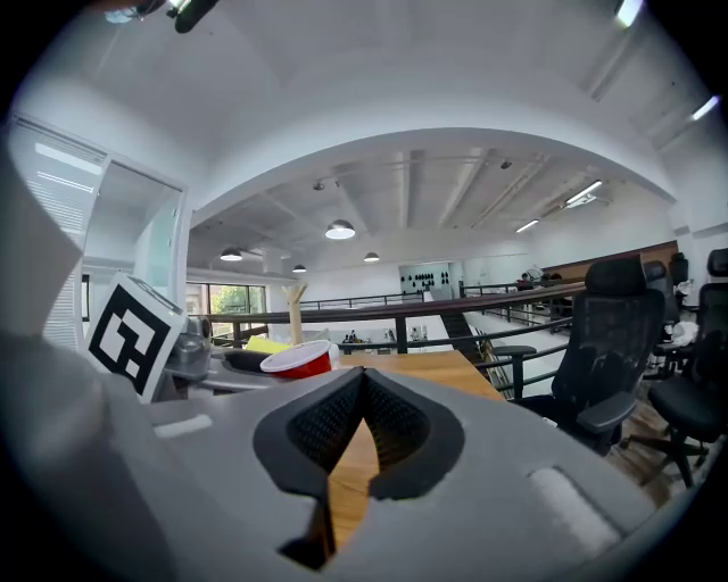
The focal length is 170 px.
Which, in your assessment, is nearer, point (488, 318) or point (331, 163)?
point (331, 163)

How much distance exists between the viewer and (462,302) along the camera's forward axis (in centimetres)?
87.9

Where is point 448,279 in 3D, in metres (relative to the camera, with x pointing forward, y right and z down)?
(6.972, 3.640, -0.229)

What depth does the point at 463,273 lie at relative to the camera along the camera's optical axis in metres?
6.70

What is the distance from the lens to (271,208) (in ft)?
12.65

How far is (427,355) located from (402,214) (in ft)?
17.21

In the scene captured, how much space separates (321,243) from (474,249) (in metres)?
6.16

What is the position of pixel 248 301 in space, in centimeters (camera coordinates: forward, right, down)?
(577.3, -436.9, 66.1)

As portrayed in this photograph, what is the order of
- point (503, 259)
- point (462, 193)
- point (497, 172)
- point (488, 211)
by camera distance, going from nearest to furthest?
point (497, 172) < point (462, 193) < point (488, 211) < point (503, 259)

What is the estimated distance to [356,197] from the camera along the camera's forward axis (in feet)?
13.51

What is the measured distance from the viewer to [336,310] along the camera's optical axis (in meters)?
1.04

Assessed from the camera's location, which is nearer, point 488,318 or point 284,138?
point 284,138

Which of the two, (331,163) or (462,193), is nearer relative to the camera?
(331,163)

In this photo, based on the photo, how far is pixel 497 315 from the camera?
3.93 m

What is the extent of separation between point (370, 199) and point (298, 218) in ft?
6.66

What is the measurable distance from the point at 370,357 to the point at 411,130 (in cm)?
143.9

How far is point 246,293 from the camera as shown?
226.04 inches

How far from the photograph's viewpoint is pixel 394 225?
6072 millimetres

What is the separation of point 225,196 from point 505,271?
7.77m

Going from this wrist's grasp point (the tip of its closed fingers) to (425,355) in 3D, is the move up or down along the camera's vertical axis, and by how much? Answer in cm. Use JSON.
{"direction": "down", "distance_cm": 27.4}

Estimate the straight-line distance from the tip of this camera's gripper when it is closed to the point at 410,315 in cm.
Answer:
88.0

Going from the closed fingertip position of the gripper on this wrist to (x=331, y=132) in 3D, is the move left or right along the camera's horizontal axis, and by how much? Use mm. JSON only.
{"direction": "left", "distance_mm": 243}

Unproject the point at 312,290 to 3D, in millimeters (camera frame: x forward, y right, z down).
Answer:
(7138, -2214, 258)

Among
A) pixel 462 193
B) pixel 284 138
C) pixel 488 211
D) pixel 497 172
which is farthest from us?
pixel 488 211

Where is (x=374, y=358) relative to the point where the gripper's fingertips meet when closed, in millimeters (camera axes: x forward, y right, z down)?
(660, 56, 296)

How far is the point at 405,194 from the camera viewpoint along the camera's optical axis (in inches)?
160.41

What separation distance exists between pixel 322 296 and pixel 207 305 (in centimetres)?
422.7
